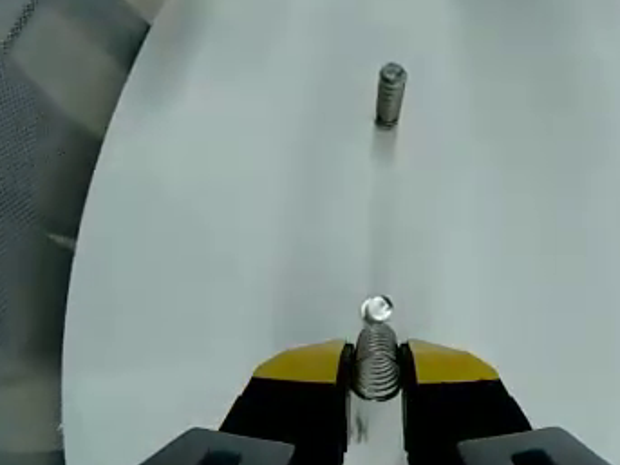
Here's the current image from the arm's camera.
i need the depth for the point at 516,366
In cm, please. About 20.3 centimetres.
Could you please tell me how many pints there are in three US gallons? There are 24 US pints in three US gallons.
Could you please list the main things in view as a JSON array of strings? ["coiled metal spring", "shiny round piece", "ribbed metal cylinder", "black and yellow gripper fingers", "white surface with a curved edge", "grey mesh material"]
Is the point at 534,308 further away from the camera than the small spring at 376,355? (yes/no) Yes.
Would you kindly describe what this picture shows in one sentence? Black and yellow gripper fingers hold a coiled metal spring with a shiny round piece at its end, over a white surface where a ribbed metal cylinder stands farther away.
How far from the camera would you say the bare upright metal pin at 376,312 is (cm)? About 16.6 centimetres.
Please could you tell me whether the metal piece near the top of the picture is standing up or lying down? Standing up.
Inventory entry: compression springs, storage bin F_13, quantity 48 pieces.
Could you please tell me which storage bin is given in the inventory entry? The storage bin is F_13.
